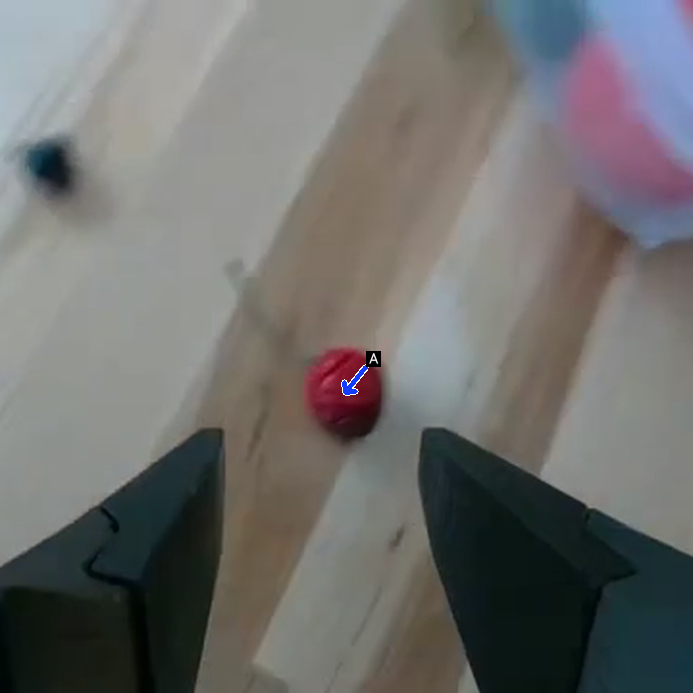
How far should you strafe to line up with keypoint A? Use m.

right: 0.006 m

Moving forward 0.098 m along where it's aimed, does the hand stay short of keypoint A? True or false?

false

